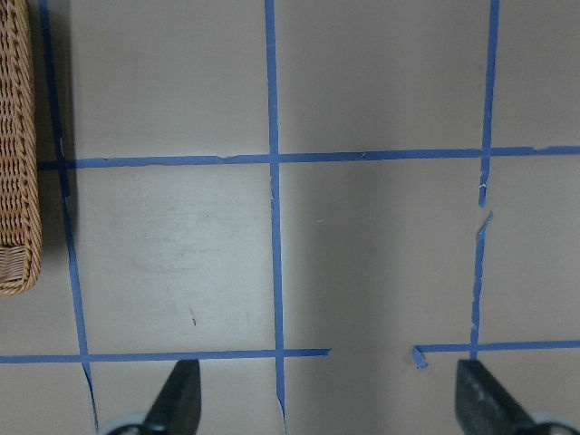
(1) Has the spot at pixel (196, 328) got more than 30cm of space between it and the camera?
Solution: yes
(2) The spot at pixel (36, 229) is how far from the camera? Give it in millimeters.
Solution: 423mm
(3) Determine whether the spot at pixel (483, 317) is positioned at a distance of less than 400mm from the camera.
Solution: no
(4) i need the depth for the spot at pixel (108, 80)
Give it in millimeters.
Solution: 457mm
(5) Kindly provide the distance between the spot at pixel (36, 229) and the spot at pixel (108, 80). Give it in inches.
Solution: 6.9in
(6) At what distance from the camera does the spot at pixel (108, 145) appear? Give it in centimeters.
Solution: 47.0cm
